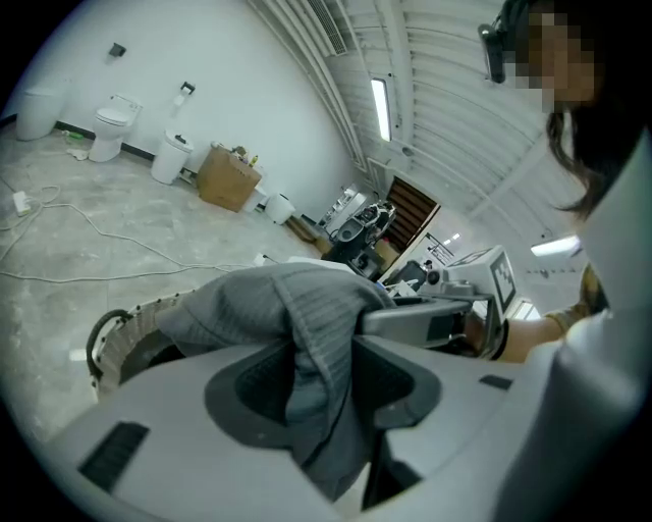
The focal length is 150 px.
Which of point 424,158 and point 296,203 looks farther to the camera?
point 296,203

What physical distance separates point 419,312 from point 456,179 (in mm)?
3358

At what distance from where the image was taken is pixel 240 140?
6.019ft

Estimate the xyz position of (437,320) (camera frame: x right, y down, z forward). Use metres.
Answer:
(0.092, 0.048, 0.103)

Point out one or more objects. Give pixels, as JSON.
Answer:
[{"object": "toilet", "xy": [112, 122]}]

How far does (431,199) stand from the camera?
3.040 meters

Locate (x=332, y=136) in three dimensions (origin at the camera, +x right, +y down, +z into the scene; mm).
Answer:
(198, -2776, 2859)

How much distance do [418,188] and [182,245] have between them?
400.7 centimetres

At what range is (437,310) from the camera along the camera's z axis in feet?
0.345

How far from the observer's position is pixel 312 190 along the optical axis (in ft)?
12.175

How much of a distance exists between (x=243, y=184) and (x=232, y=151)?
562 mm

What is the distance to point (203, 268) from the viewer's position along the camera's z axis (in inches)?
33.39

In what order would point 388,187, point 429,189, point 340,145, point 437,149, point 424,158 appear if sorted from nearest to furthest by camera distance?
point 437,149 → point 424,158 → point 429,189 → point 340,145 → point 388,187

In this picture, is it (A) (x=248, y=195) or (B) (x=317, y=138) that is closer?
(A) (x=248, y=195)

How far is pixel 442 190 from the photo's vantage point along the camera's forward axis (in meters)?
2.536

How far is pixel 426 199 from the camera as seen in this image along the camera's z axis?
3.170 meters

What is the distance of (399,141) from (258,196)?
256.5cm

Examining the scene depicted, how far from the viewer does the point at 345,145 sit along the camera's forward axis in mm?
3290
